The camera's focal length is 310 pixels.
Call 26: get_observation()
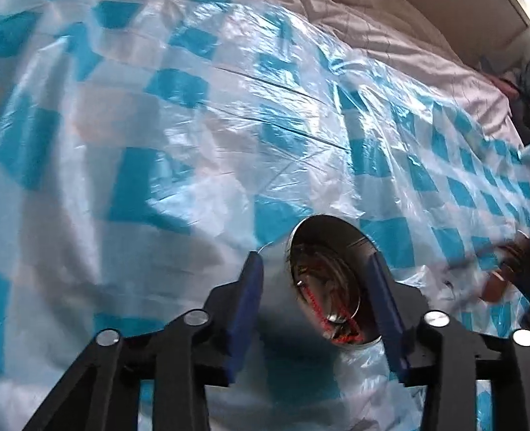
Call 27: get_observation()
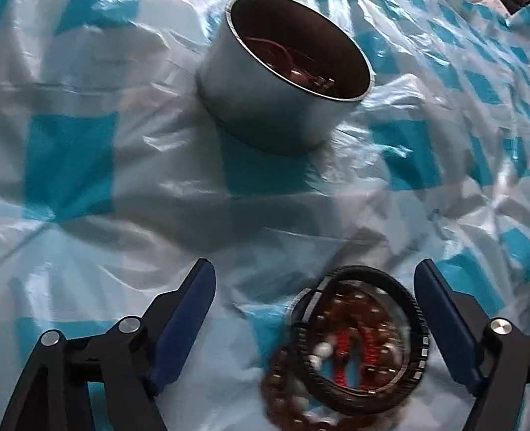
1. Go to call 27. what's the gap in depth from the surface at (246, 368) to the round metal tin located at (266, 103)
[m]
0.021 metres
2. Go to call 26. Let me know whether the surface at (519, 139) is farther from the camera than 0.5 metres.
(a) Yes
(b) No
a
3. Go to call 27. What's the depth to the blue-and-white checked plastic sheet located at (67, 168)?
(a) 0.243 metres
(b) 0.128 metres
b
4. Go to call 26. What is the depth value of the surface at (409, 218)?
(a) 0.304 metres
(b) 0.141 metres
a
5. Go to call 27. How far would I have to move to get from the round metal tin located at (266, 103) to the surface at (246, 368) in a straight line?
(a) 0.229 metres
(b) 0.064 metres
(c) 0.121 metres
c
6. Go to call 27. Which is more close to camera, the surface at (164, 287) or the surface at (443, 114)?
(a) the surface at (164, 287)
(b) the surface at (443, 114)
a
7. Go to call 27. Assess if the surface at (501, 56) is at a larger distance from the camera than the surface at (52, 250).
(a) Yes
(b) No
a
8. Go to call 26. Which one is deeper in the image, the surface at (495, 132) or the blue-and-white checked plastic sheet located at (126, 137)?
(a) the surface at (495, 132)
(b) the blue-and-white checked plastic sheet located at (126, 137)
a
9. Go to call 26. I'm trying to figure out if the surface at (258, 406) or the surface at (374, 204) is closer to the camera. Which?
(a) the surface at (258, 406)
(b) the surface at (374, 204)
a
